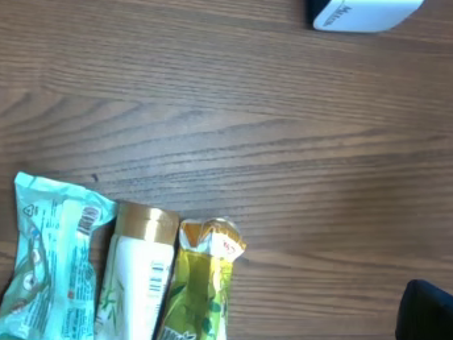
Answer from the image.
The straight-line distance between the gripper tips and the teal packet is 2.7 cm.
